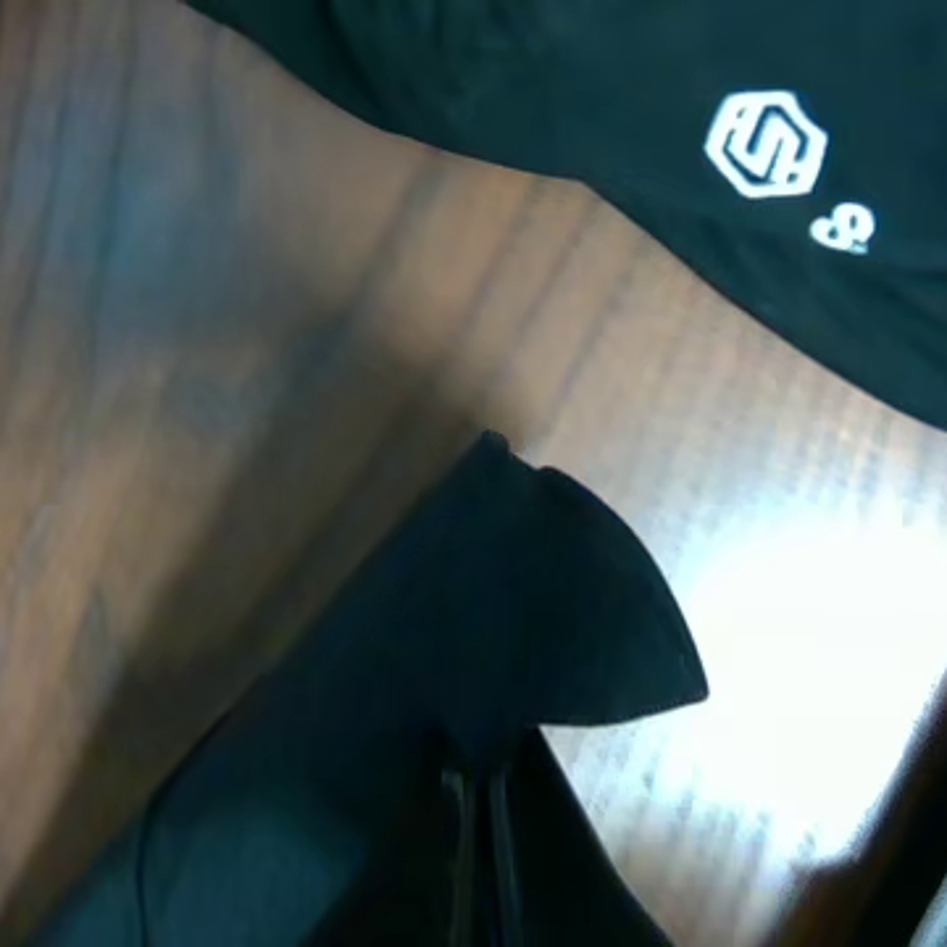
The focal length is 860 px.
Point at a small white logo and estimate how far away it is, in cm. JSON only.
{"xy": [764, 145], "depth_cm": 17.4}
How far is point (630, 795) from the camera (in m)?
0.210
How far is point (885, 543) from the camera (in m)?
0.199
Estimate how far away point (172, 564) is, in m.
0.202
